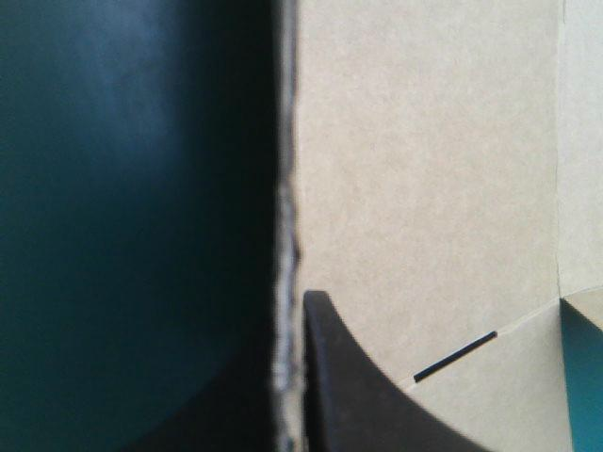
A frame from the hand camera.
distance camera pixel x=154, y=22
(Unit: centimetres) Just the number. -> 19.6
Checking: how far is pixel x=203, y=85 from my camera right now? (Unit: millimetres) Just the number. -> 204
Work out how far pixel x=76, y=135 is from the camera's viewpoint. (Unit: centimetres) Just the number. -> 19.3
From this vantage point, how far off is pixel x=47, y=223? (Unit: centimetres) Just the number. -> 19.4
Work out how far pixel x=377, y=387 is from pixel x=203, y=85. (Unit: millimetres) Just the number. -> 161
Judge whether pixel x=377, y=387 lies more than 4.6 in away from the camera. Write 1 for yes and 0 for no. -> 0
